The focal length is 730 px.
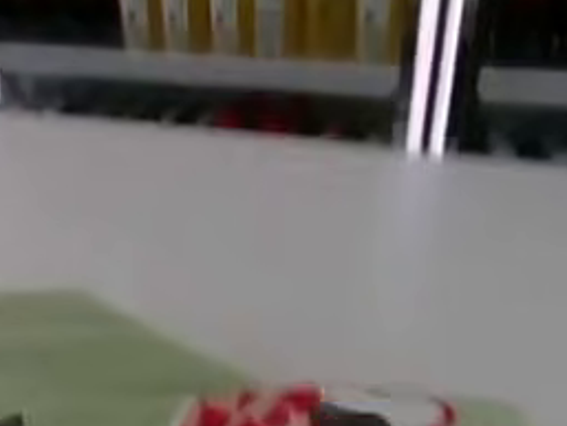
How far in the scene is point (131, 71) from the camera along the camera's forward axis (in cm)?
115.9

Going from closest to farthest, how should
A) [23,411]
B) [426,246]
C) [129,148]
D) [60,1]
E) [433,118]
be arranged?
[23,411]
[426,246]
[129,148]
[433,118]
[60,1]

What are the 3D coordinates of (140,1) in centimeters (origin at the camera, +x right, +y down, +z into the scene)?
(-22.3, -32.5, 112.8)

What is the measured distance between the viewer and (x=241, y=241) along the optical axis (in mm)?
428

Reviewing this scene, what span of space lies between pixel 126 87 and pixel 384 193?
101.2 centimetres

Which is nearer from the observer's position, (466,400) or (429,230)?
(466,400)

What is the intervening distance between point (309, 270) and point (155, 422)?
14.5 centimetres

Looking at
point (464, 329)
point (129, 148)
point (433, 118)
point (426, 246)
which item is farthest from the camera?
point (433, 118)

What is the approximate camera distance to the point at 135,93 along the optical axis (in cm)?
140.7

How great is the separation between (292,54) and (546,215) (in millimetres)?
692

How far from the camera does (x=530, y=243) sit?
0.434 metres

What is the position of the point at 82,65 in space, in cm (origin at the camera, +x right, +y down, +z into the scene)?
(-32.8, -24.1, 117.5)

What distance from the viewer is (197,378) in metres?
0.307

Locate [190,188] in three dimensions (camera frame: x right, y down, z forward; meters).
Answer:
(-0.064, -0.016, 0.496)

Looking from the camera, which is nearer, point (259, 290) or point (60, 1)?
point (259, 290)

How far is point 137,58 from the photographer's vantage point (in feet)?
3.746

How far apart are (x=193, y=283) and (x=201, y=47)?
80.9 centimetres

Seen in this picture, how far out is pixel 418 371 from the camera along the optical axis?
0.324m

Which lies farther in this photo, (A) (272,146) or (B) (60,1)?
(B) (60,1)

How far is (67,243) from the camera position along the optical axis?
0.419 meters

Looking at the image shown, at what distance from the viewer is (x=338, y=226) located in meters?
0.448

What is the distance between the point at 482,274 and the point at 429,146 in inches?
24.15

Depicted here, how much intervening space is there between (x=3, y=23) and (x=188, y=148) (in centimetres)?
82.9
